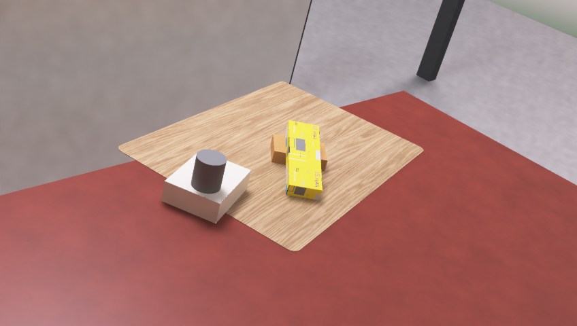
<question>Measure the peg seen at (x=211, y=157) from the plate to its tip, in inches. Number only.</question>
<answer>2.0</answer>
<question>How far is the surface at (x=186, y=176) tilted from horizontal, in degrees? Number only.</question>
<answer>0</answer>
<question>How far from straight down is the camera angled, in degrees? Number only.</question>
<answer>61</answer>
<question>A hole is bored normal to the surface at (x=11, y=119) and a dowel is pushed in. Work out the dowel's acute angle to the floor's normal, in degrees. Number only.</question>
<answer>90</answer>
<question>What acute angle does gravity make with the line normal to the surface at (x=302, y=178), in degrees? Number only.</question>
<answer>13</answer>
